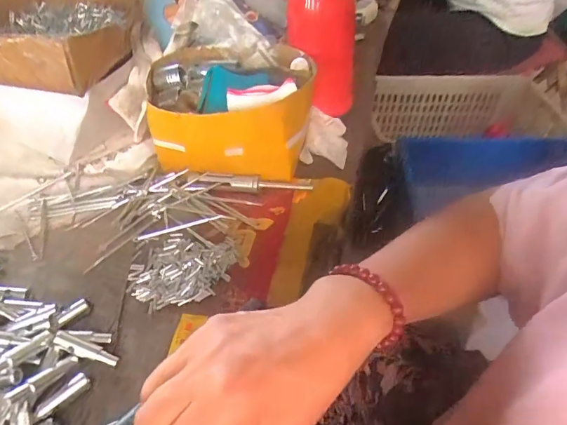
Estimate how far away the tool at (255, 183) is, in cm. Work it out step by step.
Opposite edges: (197, 180), (313, 186)
Real span across the view: about 12.4 cm
Apparent span = sqrt((313 - 197)^2 + (186 - 180)^2) = 116 px
Focal length: about 420 px
Distance = focal length * real span / apparent span = 420 * 12.4 / 116 = 44.9 cm
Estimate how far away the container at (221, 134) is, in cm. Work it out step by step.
Opposite edges: (145, 109), (311, 109)
Real span across the view: about 18.8 cm
Apparent span = 311 - 145 = 166 px
Distance = focal length * real span / apparent span = 420 * 18.8 / 166 = 47.6 cm
